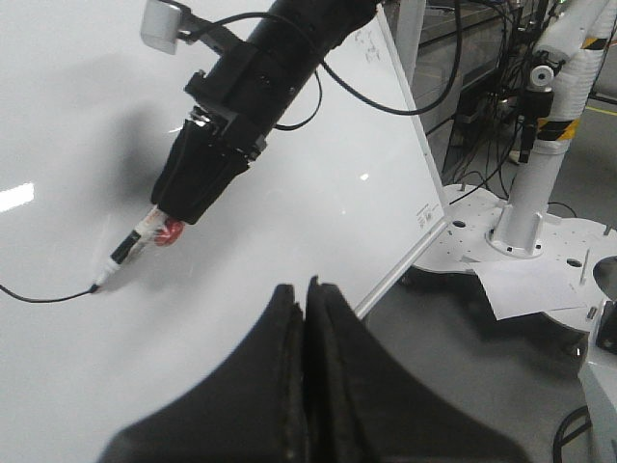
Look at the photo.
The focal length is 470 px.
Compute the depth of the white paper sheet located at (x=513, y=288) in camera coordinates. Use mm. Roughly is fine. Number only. 1684
